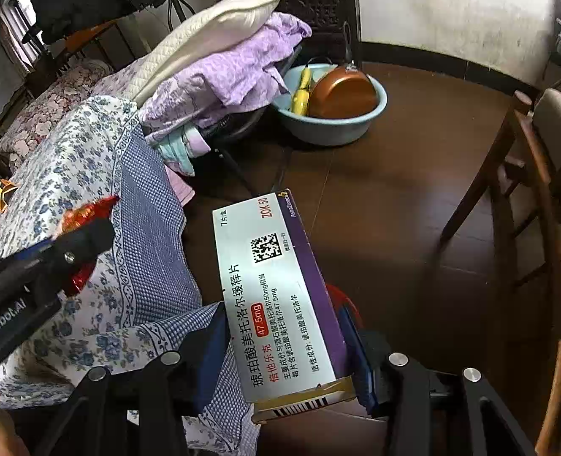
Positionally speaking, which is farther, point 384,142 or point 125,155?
point 384,142

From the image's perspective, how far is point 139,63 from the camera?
0.98 meters

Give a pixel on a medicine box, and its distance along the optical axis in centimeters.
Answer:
[280,307], 10.1 centimeters

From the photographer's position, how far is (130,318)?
262 mm

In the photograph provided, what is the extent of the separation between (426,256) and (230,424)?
0.59 meters

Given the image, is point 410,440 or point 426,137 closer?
point 410,440

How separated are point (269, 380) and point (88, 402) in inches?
2.57

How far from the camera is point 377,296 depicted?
0.58 m

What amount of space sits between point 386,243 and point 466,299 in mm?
266

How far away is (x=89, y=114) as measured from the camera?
1.164 ft

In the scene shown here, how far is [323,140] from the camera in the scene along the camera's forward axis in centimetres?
78.6

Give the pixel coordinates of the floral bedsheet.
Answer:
[86, 183]

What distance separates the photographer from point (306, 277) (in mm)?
108

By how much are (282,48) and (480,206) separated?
0.74m

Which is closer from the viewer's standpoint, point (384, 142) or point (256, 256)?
point (256, 256)

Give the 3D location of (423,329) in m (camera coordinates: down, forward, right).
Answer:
(0.233, 0.511, 0.336)

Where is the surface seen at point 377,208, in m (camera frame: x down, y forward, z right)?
(-0.056, 0.691, 0.271)

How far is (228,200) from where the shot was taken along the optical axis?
2.646 ft

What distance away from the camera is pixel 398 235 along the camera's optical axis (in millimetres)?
640
